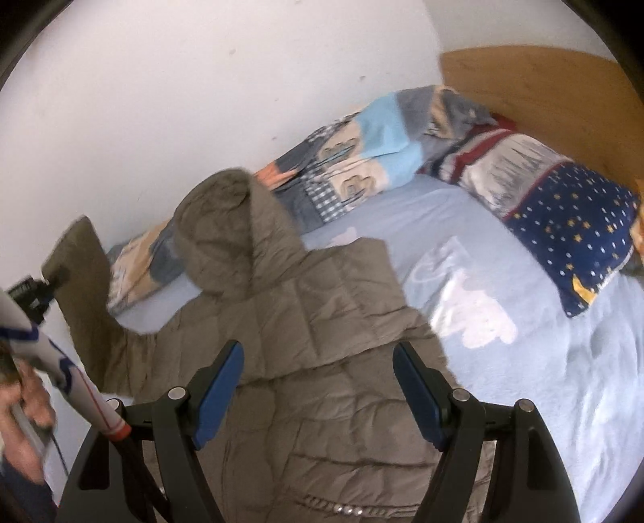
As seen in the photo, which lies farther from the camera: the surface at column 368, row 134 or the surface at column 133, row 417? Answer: the surface at column 368, row 134
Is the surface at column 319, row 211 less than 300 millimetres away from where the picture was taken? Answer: no
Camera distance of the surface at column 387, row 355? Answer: 259 millimetres
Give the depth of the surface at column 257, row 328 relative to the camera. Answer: 347 millimetres
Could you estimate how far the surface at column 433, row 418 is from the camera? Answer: 64 millimetres
